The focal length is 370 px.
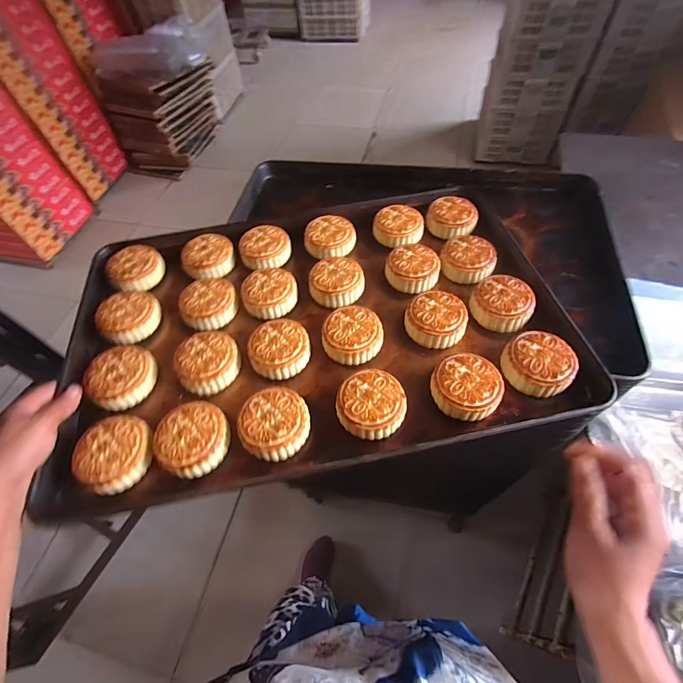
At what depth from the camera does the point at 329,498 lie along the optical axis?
1.327 m

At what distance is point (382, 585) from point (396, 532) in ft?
0.541

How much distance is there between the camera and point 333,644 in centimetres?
38.9

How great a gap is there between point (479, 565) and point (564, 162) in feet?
4.286

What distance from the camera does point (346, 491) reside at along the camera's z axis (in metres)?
1.326

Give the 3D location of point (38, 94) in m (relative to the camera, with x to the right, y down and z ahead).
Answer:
(-1.635, -1.332, 1.995)

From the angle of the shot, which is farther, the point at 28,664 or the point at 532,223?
the point at 28,664

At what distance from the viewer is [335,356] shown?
0.449 m

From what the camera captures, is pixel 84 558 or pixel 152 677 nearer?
pixel 152 677

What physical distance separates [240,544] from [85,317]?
3.595 ft

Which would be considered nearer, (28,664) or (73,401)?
(73,401)

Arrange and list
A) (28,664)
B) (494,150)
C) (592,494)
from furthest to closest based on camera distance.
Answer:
(494,150), (28,664), (592,494)

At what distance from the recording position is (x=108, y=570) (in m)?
1.172

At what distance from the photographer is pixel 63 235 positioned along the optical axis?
7.253 feet

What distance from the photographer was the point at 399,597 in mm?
1191

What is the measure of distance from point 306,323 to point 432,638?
0.365m

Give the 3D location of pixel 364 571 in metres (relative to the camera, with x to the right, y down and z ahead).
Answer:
(0.076, 0.773, 1.242)

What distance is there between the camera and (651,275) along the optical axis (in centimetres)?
100.3

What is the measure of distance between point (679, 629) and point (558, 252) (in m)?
0.520

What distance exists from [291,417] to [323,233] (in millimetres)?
292

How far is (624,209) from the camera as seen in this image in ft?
3.473

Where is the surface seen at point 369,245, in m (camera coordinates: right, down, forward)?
(0.043, -0.148, 0.570)

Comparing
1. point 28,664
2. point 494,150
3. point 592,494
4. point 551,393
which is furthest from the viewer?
point 494,150
